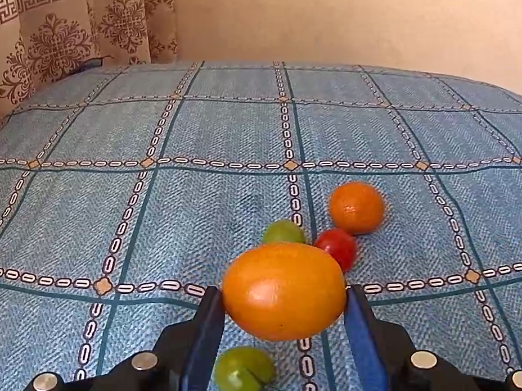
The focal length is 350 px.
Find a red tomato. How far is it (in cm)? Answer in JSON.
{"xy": [336, 242], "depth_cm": 21.2}
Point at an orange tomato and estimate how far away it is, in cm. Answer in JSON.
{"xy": [282, 290], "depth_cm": 10.8}
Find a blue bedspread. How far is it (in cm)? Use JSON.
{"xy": [117, 196], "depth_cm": 25.8}
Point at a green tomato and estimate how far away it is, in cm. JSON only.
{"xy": [245, 369], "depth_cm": 14.6}
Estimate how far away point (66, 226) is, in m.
0.231
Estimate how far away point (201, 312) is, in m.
0.102
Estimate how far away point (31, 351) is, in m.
0.153
